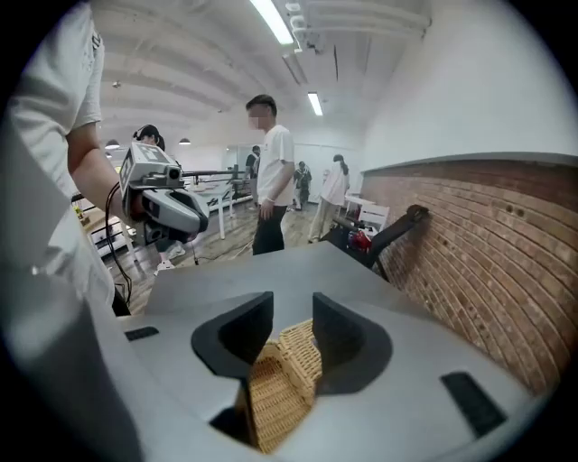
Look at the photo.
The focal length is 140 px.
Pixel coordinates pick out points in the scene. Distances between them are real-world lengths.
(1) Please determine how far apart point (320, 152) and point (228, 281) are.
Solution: 5.20 meters
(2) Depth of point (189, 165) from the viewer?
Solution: 4.56 meters
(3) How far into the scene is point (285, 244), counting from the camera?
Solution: 2.31 meters
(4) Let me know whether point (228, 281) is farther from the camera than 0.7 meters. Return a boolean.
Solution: False
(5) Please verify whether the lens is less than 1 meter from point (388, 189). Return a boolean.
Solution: False
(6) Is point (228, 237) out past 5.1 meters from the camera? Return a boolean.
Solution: False
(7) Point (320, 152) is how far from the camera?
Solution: 4.54 meters
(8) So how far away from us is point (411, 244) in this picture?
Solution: 1.10 meters
